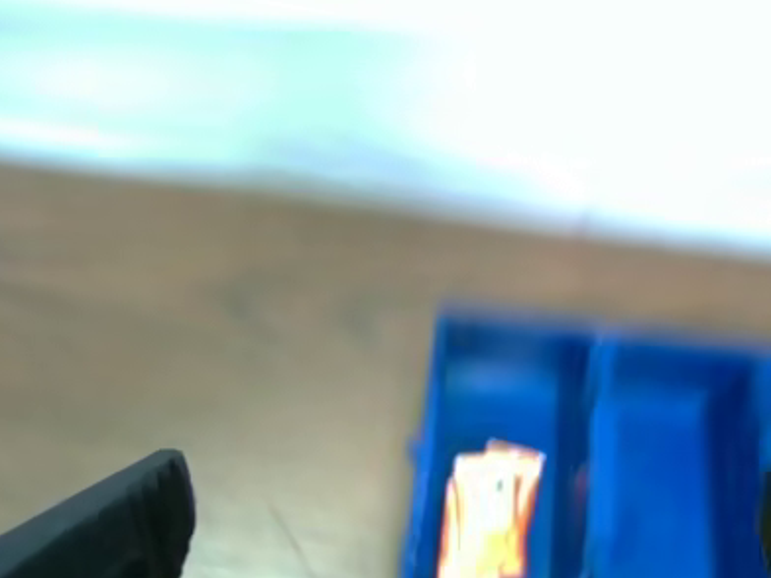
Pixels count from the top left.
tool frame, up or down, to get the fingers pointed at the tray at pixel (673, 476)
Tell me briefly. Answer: Go down.
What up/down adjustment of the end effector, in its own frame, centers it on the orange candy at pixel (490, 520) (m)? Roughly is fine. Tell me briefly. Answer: The gripper should go 0.21 m down.
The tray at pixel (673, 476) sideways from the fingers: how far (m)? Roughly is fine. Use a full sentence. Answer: Measured left/right from the fingertips, the tray at pixel (673, 476) sits 0.12 m to the right.
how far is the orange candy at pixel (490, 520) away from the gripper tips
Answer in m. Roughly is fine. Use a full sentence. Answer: The orange candy at pixel (490, 520) lies roughly 0.27 m from the fingertips.
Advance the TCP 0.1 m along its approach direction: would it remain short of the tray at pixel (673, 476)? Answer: Yes.
